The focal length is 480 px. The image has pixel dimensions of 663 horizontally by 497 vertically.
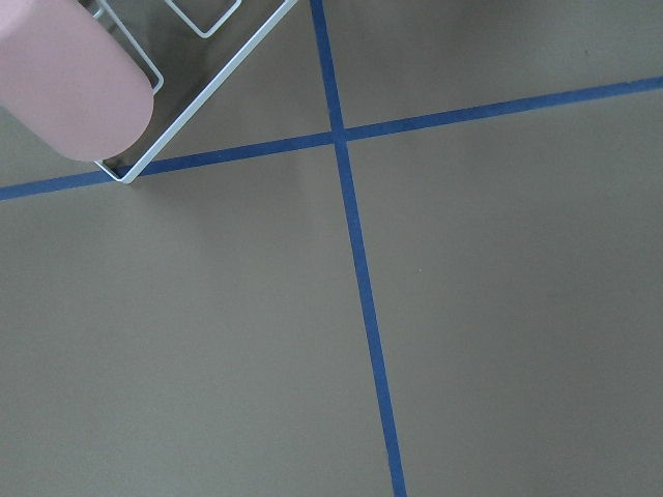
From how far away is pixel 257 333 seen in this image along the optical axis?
1.251ft

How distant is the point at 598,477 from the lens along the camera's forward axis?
38.1 centimetres

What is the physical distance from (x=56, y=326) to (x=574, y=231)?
1.369 ft

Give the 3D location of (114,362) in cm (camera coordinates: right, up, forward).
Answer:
(-17.2, -8.8, 38.1)

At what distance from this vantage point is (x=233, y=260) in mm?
382

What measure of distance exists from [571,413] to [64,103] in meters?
0.418

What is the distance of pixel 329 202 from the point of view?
38.2cm

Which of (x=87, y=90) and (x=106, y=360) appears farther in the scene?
(x=106, y=360)

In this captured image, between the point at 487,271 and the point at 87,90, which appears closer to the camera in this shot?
the point at 87,90

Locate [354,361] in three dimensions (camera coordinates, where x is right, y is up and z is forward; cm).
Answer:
(1.8, -8.8, 38.1)

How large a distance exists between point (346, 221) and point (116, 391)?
0.227 metres

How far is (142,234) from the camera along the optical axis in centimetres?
38.2

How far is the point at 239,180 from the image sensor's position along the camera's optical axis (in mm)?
382

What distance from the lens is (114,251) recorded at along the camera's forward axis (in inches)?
15.01

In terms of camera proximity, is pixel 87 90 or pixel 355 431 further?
pixel 355 431

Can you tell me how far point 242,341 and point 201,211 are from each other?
0.353 feet

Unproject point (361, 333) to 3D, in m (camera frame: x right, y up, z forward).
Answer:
(0.023, -0.065, 0.382)

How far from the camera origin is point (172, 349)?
15.00 inches

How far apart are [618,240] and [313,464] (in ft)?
0.985

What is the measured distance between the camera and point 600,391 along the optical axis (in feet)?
1.252

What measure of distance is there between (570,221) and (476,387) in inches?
5.98
